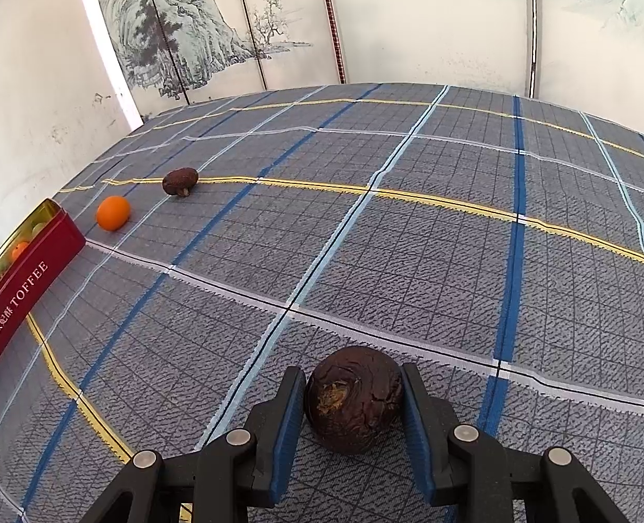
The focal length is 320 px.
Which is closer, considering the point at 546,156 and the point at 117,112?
the point at 546,156

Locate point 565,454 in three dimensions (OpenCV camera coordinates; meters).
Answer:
(0.061, 0.047, 0.052)

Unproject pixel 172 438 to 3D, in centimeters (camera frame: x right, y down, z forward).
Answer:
(-7.1, 7.9, 12.0)

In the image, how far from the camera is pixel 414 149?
10.28 inches

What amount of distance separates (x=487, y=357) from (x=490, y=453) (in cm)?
6.7

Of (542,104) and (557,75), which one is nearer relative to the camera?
(542,104)

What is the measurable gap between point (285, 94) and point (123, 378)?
20.03 inches

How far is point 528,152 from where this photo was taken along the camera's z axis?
235 millimetres

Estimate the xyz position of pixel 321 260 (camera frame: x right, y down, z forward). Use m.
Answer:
(0.000, 0.000, 0.182)

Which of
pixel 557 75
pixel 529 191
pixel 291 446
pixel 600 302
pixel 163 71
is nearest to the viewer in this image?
pixel 291 446

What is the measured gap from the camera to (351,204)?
0.705 ft

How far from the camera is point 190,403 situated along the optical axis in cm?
13.2

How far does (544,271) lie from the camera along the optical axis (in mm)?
142

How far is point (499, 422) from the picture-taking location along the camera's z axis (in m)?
0.097

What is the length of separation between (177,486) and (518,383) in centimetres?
12.6

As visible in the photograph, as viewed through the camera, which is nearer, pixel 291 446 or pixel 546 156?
pixel 291 446

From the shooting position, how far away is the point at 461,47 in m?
0.578

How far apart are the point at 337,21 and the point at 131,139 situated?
58.6cm

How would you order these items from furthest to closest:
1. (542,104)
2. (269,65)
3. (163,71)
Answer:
1. (163,71)
2. (269,65)
3. (542,104)

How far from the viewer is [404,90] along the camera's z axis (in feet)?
1.336

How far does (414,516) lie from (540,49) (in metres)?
0.822

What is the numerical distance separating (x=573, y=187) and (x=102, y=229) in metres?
0.456

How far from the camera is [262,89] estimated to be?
3.770 ft
